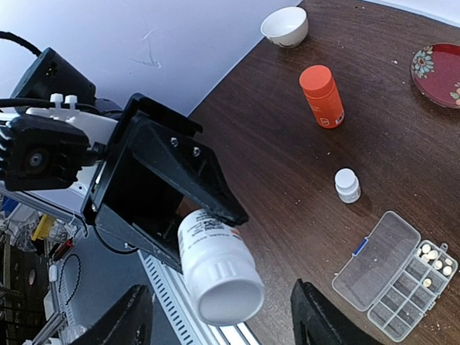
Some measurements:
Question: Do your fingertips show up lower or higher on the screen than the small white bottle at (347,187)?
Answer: lower

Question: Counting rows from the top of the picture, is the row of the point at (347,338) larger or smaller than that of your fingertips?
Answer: larger

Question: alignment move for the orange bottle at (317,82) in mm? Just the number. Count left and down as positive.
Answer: -144, -46

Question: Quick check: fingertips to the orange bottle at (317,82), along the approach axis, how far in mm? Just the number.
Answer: 308

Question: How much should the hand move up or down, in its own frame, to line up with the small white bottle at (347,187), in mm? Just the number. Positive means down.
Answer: 74

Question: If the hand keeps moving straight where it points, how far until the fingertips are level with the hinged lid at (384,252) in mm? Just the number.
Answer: 153

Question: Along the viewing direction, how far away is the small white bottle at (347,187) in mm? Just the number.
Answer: 313

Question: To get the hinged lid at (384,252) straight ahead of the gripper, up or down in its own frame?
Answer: down

